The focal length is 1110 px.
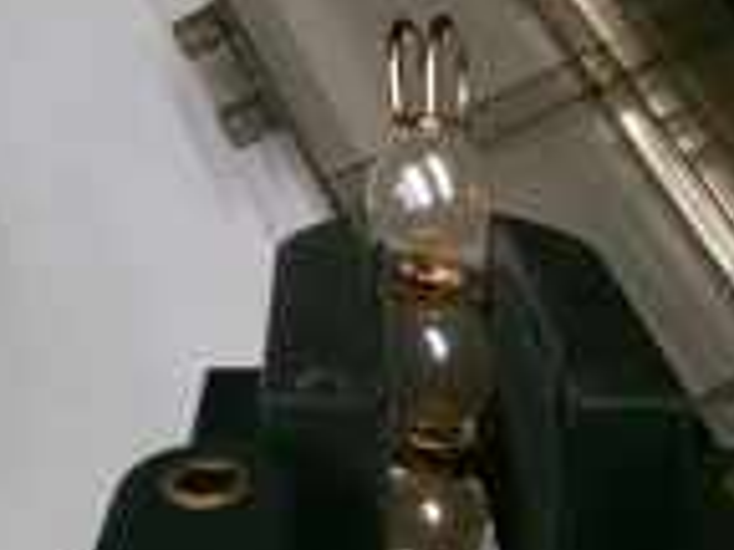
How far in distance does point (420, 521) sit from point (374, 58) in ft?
0.607

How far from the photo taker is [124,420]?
9.01 inches

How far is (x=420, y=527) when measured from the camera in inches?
3.36

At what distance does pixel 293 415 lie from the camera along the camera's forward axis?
2.93 inches

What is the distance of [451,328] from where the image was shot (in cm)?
9.0

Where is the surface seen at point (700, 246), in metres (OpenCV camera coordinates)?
(0.069, -0.006, 0.233)

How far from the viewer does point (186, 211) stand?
0.246 meters

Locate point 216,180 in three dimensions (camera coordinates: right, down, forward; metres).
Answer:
(-0.034, -0.021, 0.249)

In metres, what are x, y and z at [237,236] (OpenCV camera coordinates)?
(-0.029, -0.009, 0.243)

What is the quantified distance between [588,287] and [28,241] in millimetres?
184

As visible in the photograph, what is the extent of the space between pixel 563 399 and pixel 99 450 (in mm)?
169

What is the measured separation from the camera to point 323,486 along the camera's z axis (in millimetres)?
76

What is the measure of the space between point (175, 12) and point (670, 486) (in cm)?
21.9

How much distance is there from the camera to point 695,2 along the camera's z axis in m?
0.191

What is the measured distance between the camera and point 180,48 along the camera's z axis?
0.244 metres

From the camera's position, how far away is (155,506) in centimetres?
6.7
